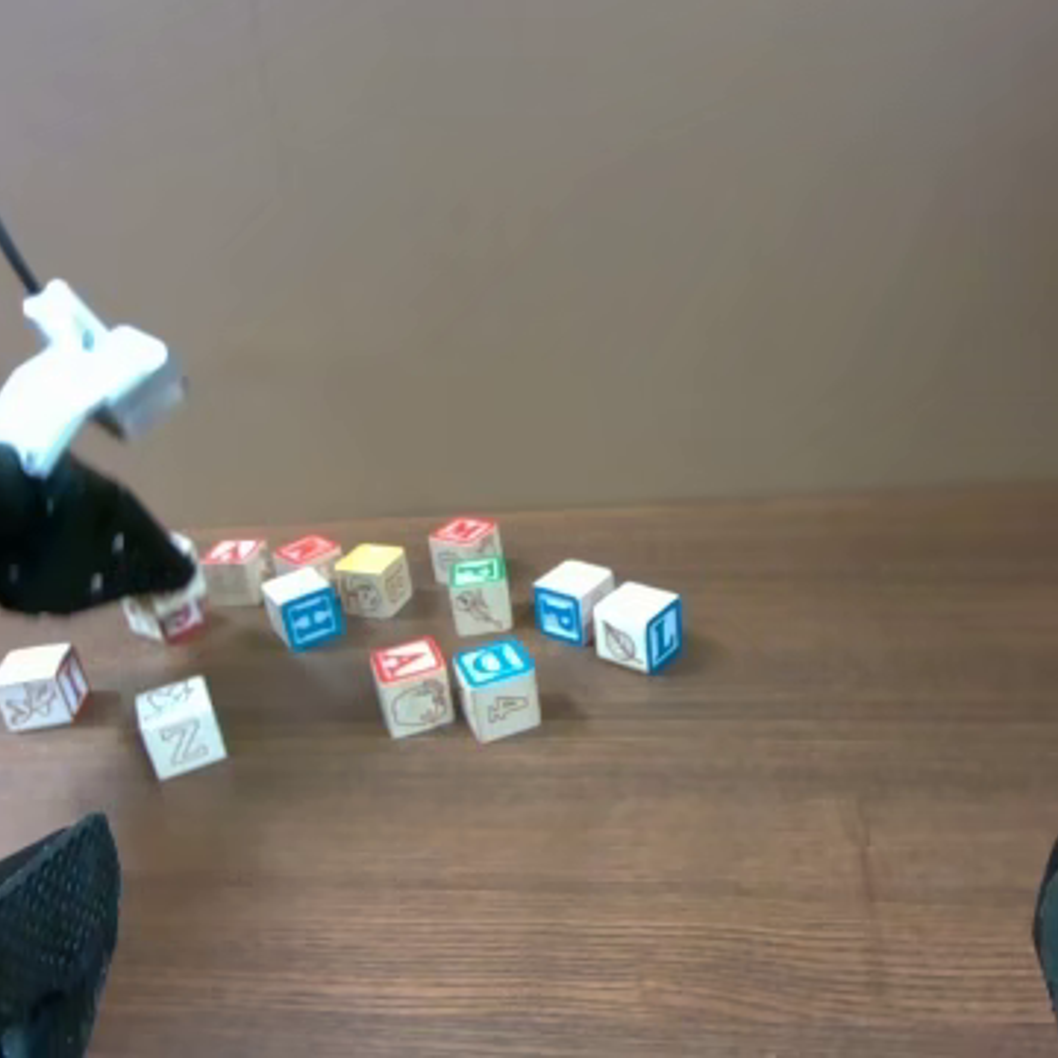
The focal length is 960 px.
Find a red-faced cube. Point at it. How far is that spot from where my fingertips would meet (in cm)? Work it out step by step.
Where the fingertips would meet: pixel (576, 876), depth ~ 9.5 cm
Red-faced cube: pixel (36, 686), depth ~ 45.3 cm
Ahead = object depth - fingertip depth = 45.3 - 9.5 = 35.8 cm
Right of the fingertips ~ -25.9 cm
Down from the fingertips ~ 4.2 cm
Distance = sqrt(ahead**2 + right**2 + down**2) = sqrt(35.8**2 + (-25.9)**2 + 4.2**2) = 44.4 cm
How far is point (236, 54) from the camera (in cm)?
53.6
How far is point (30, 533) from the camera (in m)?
0.385
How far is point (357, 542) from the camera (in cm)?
62.9
